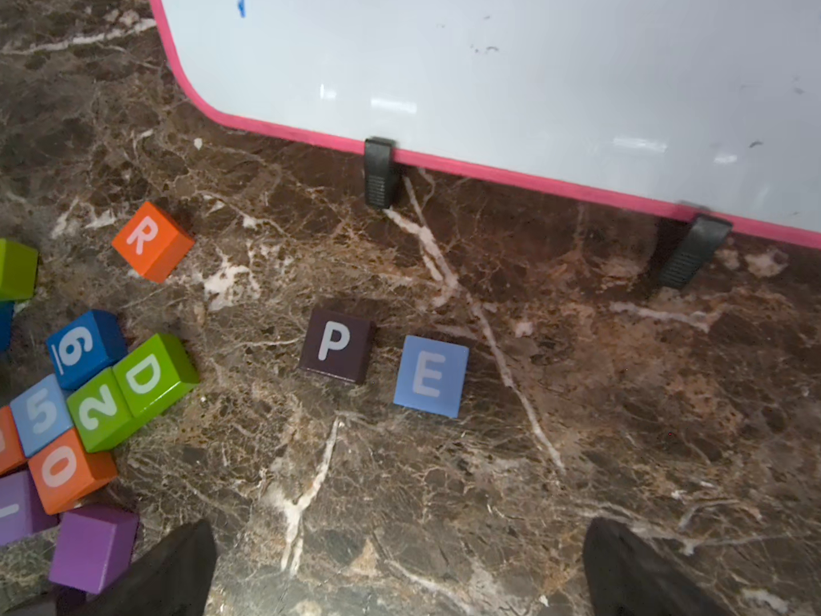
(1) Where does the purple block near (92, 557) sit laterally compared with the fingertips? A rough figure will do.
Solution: Left by 0.14 m
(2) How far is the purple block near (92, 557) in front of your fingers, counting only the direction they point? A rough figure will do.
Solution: 0.05 m
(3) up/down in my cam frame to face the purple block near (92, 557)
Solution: Down
